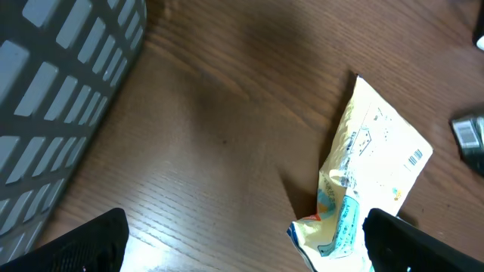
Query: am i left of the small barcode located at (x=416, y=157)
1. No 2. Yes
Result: 2
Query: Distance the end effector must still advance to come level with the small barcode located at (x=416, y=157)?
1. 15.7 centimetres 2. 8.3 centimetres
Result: 1
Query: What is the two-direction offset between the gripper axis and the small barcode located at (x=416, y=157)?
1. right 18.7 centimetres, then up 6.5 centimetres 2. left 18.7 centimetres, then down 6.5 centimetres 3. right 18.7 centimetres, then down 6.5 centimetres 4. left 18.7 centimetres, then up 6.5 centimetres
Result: 3
